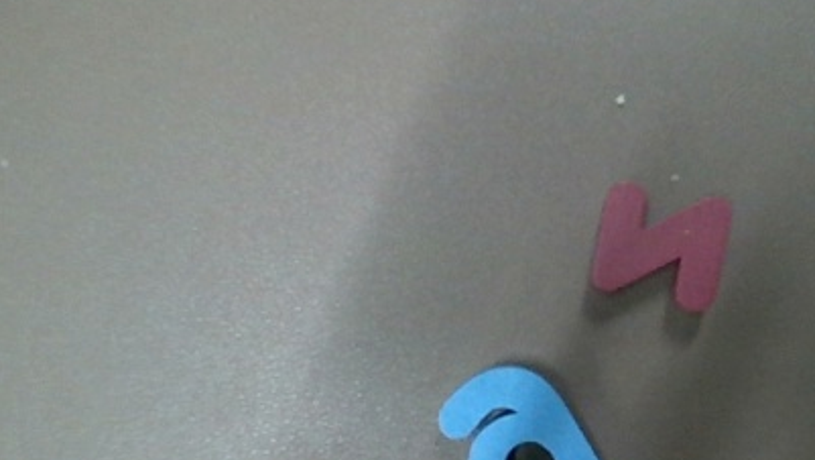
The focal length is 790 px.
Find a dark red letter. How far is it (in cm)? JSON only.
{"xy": [663, 245], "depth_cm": 15.4}
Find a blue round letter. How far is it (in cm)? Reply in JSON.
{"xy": [525, 456], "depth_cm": 15.8}
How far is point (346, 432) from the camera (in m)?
0.161
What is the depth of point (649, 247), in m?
0.154
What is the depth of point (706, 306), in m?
0.153
